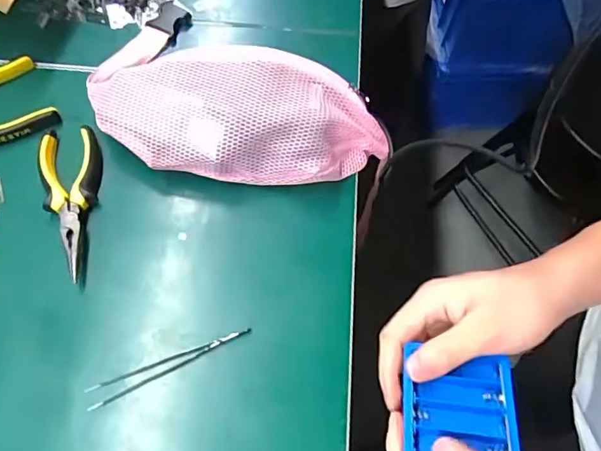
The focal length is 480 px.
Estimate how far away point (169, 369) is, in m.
0.390
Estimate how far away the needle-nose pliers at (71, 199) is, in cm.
45.2
